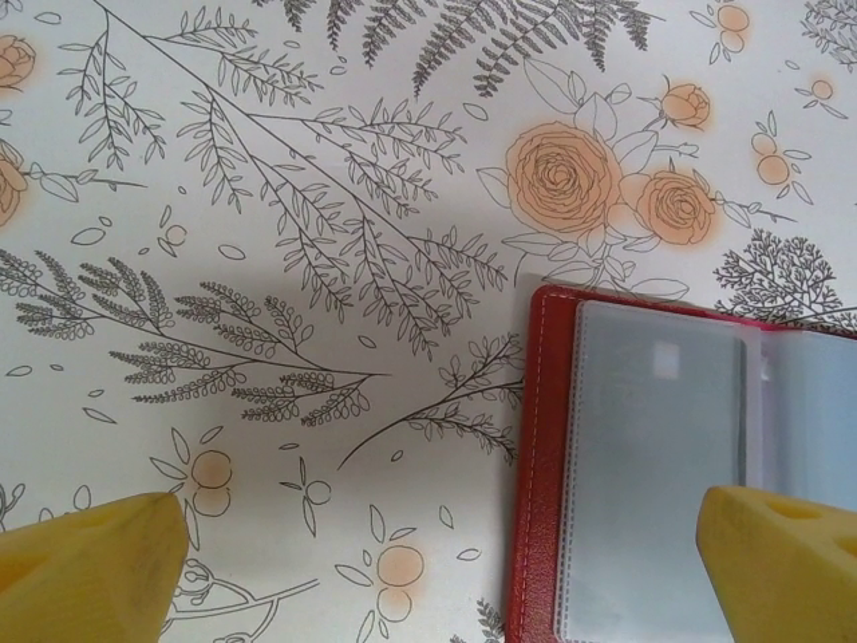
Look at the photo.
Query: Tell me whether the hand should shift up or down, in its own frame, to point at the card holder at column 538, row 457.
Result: down
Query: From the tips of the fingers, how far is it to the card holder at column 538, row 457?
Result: 0.062 m
